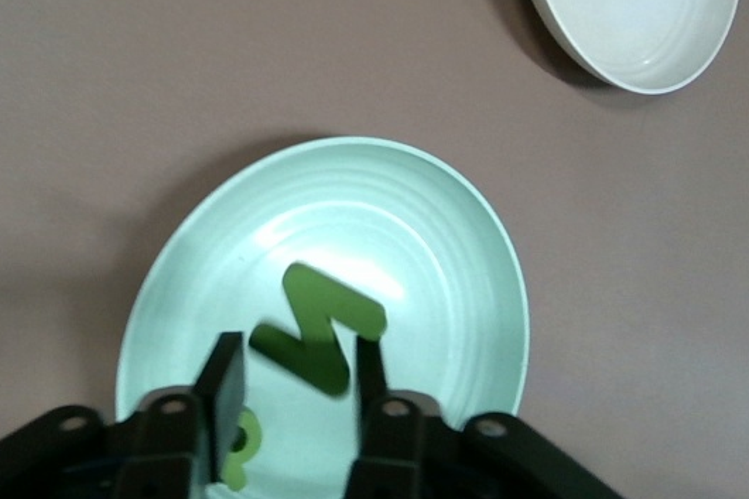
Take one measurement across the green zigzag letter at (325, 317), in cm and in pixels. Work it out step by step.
Physical size ≈ 4.7 cm
Edge pixels: (293, 374), (344, 284)
Size in pixels = √((344 - 293)² + (374 - 284)²) = 103 px
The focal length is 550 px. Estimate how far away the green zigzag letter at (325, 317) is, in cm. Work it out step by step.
Depth = focal length · physical size / size in pixels = 550 · 4.7 / 103 = 25.1 cm
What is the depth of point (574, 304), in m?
0.337
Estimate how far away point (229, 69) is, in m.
0.244
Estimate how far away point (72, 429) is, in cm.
10.7
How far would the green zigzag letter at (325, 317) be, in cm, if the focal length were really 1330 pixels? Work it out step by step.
Depth = focal length · physical size / size in pixels = 1330 · 4.7 / 103 = 60.7 cm
